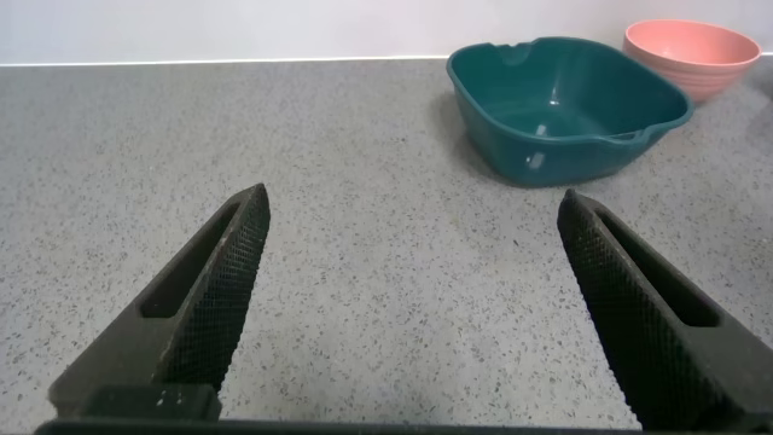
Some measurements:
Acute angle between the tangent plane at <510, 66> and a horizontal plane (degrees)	73
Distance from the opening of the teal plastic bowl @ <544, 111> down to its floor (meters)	0.076
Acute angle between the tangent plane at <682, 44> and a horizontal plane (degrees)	55
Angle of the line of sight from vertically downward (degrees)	44
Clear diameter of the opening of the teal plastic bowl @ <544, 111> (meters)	0.203
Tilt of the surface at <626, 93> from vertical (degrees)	15
